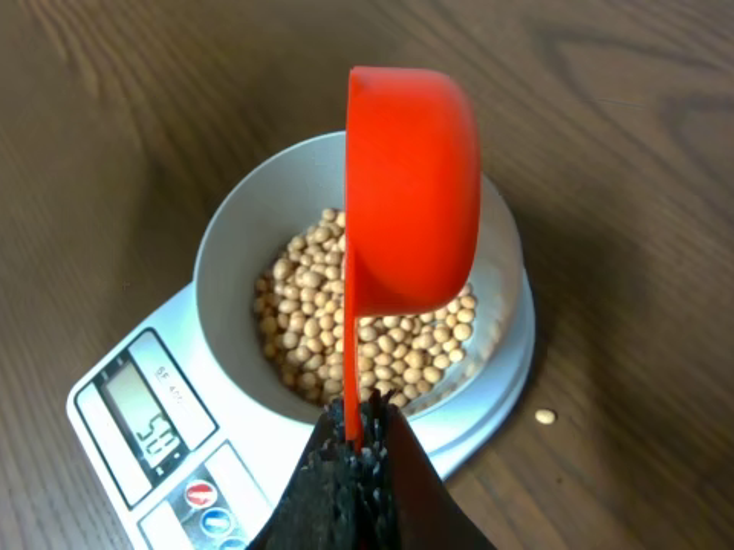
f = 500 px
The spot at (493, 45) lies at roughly 32.8cm from the camera.
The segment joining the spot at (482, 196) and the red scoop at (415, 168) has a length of 9.1cm.
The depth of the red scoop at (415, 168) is 9.8cm.
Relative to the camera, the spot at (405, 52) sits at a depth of 33.5cm.
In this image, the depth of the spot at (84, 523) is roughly 23.3cm.
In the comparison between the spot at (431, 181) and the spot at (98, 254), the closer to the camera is the spot at (431, 181).
